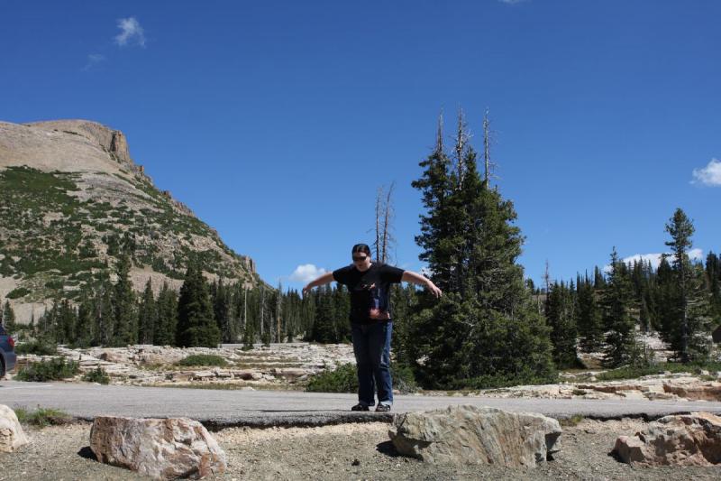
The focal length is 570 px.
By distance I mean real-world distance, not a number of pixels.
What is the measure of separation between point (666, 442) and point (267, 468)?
15.3 feet

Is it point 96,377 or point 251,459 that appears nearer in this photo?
point 251,459

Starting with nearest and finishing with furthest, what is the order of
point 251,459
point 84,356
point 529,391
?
point 251,459
point 529,391
point 84,356

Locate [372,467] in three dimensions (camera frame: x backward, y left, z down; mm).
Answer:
(-5906, -125, 2327)

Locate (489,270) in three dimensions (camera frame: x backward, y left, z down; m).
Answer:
(-21.02, -4.73, 1.09)

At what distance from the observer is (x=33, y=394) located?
33.5 feet

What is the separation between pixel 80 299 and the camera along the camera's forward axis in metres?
76.6

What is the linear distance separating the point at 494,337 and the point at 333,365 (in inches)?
559

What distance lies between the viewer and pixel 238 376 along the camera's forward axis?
24734 millimetres

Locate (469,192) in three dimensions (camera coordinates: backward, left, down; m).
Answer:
(-21.98, -4.16, -1.83)

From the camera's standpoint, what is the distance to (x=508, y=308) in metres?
21.1

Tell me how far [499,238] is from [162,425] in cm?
1733

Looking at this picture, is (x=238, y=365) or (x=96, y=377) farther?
(x=238, y=365)

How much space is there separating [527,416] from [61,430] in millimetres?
5167

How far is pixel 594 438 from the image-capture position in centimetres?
740

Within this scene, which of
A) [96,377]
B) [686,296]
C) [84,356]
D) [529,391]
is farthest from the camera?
[686,296]

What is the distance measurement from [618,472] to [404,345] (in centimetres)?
1538

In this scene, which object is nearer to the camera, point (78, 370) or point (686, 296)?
point (78, 370)

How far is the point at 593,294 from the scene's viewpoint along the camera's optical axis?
200 feet

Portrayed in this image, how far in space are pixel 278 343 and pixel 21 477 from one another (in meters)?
75.3

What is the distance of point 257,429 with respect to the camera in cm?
653

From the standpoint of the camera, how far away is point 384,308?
23.4 feet

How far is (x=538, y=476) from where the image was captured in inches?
237
